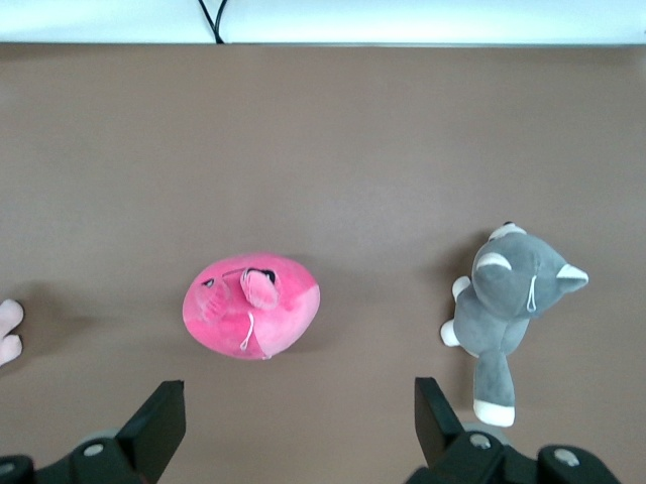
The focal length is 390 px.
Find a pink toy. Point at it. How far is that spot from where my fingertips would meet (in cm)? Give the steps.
Where the fingertips would meet: at (299, 385), depth ≈ 16.4 cm
Pink toy: at (252, 303), depth ≈ 44.5 cm
Ahead = object depth - fingertip depth = 44.5 - 16.4 = 28.1 cm
Right of the fingertips ≈ -7.2 cm
Down from the fingertips ≈ 0.8 cm
Straight-line distance = √(ahead² + right² + down²) = √(28.1² + (-7.2)² + 0.8²) = 29.0 cm
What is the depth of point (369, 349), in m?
0.63
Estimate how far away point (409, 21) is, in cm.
60.6
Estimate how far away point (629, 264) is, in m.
0.64
